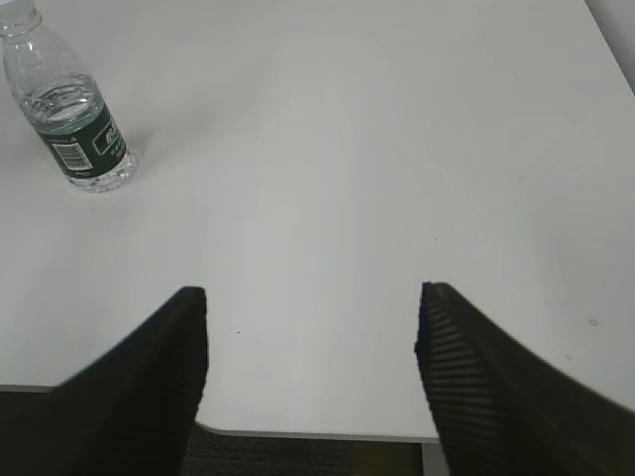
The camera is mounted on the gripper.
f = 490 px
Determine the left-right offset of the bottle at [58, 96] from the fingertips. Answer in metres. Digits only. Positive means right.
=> -0.190
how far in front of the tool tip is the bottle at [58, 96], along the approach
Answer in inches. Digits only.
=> 11.2
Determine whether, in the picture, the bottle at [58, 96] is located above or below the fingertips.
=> above
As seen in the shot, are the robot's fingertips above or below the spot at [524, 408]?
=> above
